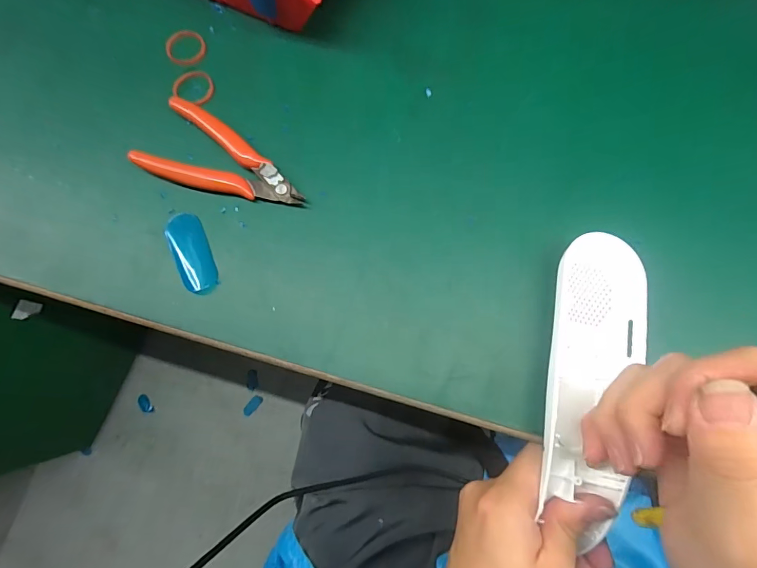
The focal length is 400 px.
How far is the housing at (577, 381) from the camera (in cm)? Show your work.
Opposite edges: (597, 231), (571, 502)
Real span ≈ 15.6 cm
Span in the image = sqrt((597 - 571)^2 + (502 - 231)^2) = 272 px
Depth = focal length * real span / span in the image = 400 * 15.6 / 272 = 22.9 cm
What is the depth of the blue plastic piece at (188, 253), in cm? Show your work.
Opposite edges: (177, 214), (206, 293)
Real span ≈ 5.7 cm
Span in the image = sqrt((206 - 177)^2 + (293 - 214)^2) = 84 px
Depth = focal length * real span / span in the image = 400 * 5.7 / 84 = 27.1 cm
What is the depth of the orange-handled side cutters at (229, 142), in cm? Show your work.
Opposite edges: (128, 153), (304, 202)
Real span ≈ 12.6 cm
Span in the image = sqrt((304 - 128)^2 + (202 - 153)^2) = 183 px
Depth = focal length * real span / span in the image = 400 * 12.6 / 183 = 27.5 cm
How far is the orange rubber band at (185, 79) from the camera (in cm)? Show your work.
Opposite edges: (171, 88), (214, 88)
Real span ≈ 3.2 cm
Span in the image = 214 - 171 = 43 px
Depth = focal length * real span / span in the image = 400 * 3.2 / 43 = 29.8 cm
